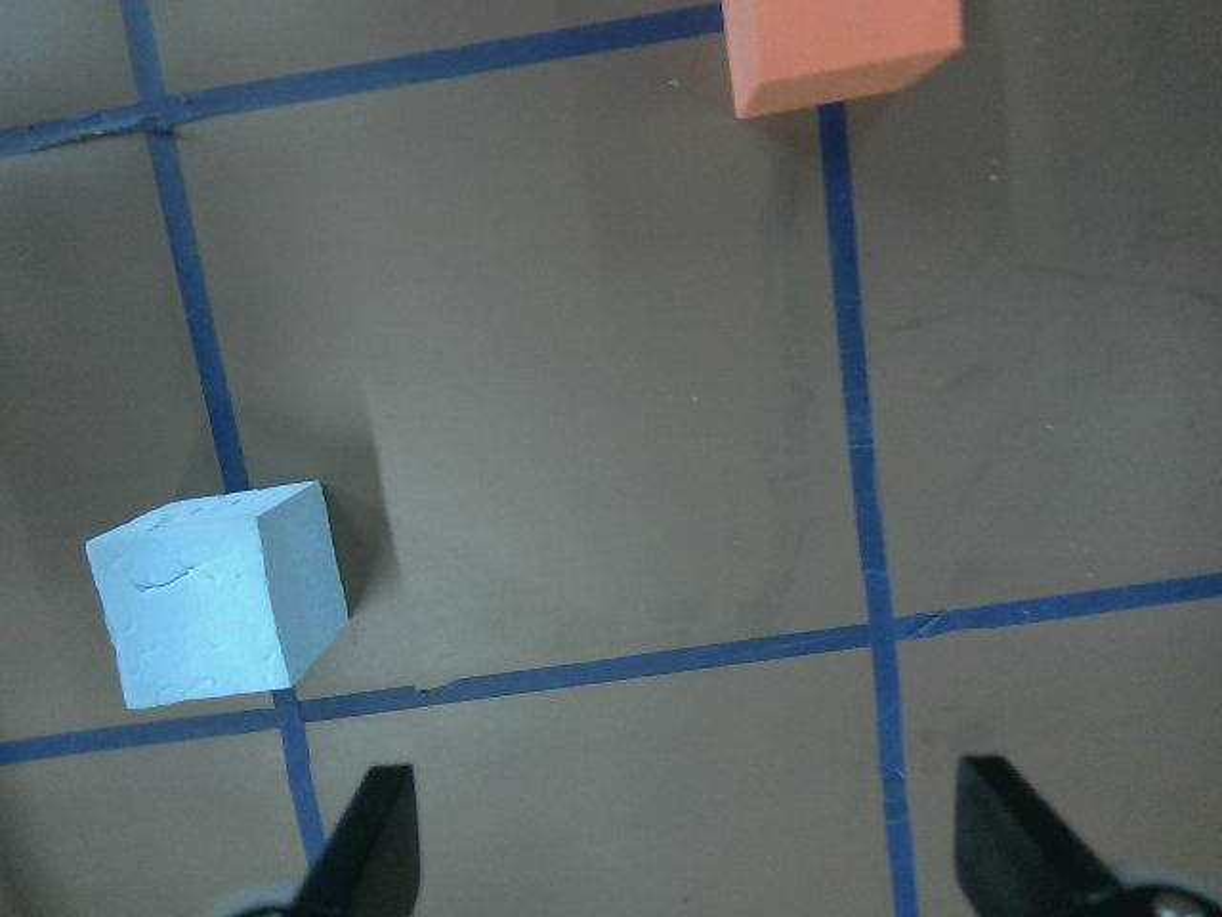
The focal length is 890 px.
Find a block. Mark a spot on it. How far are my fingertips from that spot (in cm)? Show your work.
Where the fingertips would meet: pixel (680, 778), depth: about 16.0 cm
Block: pixel (218, 587), depth: about 33.1 cm
Ahead = object depth - fingertip depth = 33.1 - 16.0 = 17.1 cm
Right of the fingertips: about -16.0 cm
Down from the fingertips: about -1.0 cm
Straight-line distance = sqrt(ahead^2 + right^2 + down^2) = sqrt(17.1^2 + (-16.0)^2 + (-1.0)^2) = 23.4 cm
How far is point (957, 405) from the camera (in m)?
0.383
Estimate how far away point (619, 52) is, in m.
0.354
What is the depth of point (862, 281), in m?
0.372
